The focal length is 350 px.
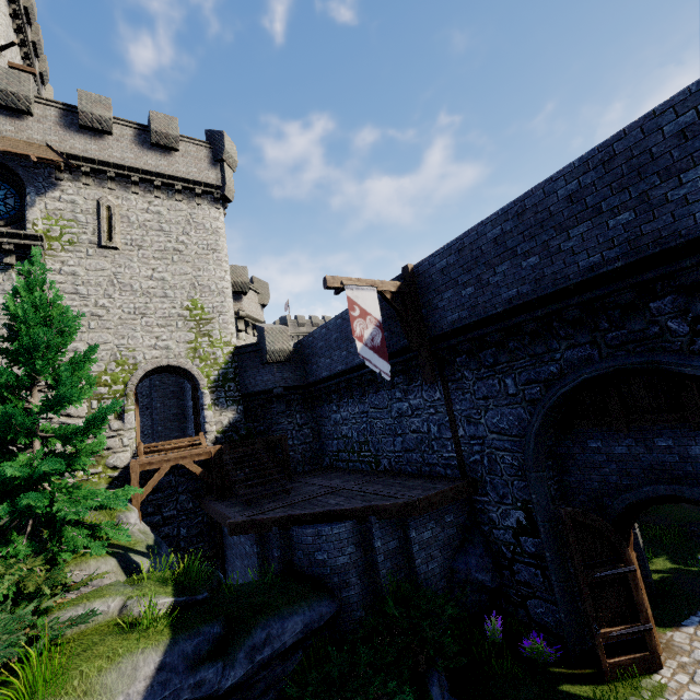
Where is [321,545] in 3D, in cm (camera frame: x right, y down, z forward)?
(-75, 506, 907)

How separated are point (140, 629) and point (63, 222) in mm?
17276

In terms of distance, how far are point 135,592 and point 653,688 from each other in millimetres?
10782

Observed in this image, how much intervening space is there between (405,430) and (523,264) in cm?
715

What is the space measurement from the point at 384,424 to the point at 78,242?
16077 mm

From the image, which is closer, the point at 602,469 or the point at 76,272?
the point at 602,469

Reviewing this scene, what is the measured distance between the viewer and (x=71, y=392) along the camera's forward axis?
7.82 m

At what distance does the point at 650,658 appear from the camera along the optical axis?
24.9ft

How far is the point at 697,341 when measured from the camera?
636 cm

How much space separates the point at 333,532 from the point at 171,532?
29.9 feet

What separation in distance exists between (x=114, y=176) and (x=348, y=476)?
59.6ft

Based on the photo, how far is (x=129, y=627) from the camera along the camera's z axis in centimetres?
620

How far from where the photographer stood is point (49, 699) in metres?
4.84

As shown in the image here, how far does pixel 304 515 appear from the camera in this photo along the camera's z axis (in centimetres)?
966

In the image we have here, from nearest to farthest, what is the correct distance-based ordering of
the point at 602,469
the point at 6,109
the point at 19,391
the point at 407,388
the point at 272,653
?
1. the point at 272,653
2. the point at 19,391
3. the point at 602,469
4. the point at 407,388
5. the point at 6,109

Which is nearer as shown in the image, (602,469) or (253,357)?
(602,469)

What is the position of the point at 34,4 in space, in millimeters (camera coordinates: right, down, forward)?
(-22469, -24571, 24922)

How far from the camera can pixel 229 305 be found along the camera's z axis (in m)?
19.1

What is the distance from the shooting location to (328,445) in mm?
18078

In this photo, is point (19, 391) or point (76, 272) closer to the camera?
point (19, 391)

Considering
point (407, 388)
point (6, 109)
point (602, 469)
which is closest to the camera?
point (602, 469)

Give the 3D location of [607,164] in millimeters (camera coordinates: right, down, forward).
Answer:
(5157, -3712, 7008)

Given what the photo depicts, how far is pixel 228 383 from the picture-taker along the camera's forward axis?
1802 cm
